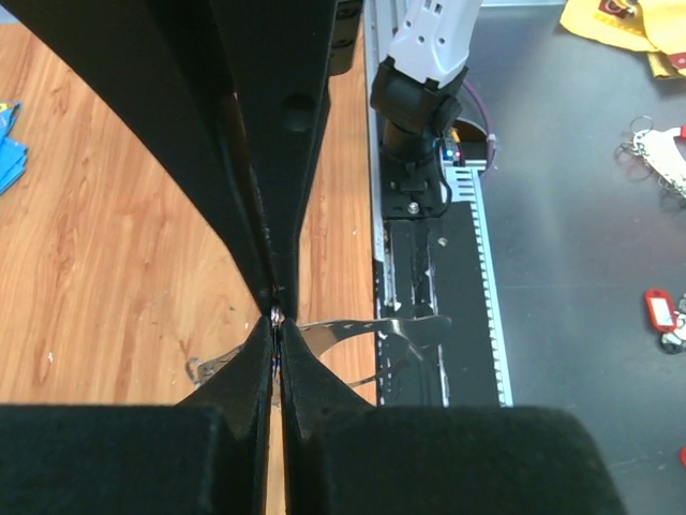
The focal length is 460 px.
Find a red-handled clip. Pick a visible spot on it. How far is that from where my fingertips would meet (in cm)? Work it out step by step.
Where the fingertips would meet: at (276, 320), depth ~ 14.9 cm
Red-handled clip: at (659, 305), depth ~ 47.5 cm
Ahead = object depth - fingertip depth = 47.5 - 14.9 = 32.6 cm
Right of the fingertips ~ 39.7 cm
Down from the fingertips ~ 2.6 cm
Distance = sqrt(ahead**2 + right**2 + down**2) = sqrt(32.6**2 + 39.7**2 + 2.6**2) = 51.4 cm
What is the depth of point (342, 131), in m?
0.599
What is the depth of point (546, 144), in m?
0.571
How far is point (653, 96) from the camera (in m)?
0.587
